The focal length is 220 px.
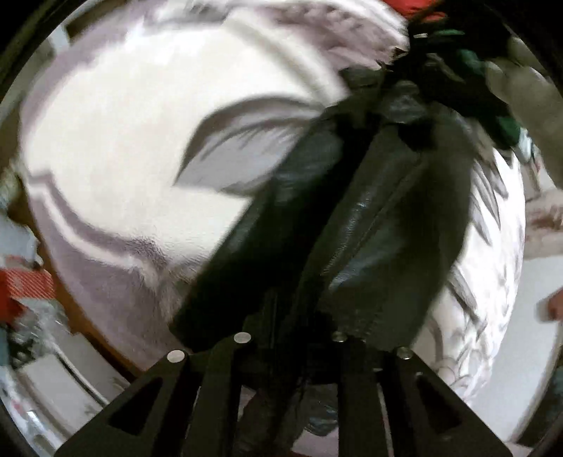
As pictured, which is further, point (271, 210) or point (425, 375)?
point (271, 210)

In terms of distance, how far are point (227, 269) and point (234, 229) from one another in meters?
0.038

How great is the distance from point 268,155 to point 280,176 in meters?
0.026

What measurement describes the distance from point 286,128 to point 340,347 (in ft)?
0.711

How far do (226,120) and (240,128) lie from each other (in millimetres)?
19

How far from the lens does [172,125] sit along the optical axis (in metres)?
0.189

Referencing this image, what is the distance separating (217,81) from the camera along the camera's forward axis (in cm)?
20.0

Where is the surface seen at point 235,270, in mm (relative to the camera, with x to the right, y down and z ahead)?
(-43, 29, 193)

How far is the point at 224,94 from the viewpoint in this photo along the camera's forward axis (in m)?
0.202

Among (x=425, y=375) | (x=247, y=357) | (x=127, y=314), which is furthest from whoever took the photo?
(x=127, y=314)

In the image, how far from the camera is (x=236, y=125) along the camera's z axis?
20.5cm

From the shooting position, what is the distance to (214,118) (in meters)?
0.199

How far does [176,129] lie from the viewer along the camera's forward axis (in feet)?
0.624

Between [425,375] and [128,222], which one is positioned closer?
[425,375]

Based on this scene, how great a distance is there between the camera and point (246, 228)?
7.89 inches

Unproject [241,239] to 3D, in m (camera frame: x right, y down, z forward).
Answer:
(-0.038, 0.001, 0.198)

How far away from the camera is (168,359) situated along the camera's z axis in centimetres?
6.5

